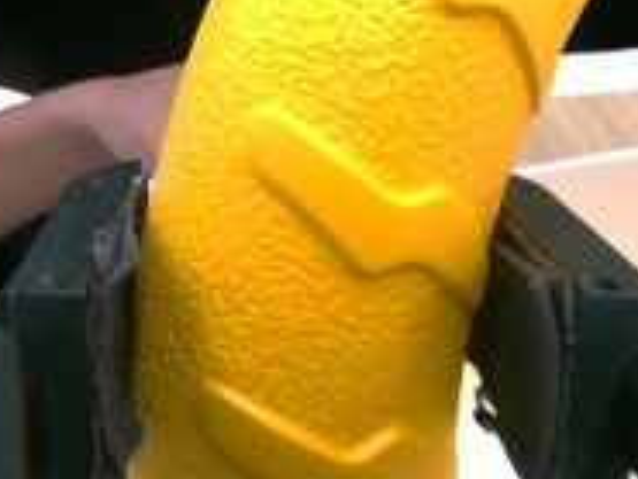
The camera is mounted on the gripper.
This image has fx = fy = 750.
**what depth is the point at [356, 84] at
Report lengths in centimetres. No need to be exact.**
7 cm.

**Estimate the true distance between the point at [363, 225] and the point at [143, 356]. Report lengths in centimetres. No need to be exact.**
3 cm.

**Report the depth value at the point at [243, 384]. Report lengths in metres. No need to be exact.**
0.08 m.

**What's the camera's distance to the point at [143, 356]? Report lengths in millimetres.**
83 mm.

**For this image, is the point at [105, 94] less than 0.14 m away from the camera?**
No.

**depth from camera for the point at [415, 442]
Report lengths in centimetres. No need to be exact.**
8 cm.

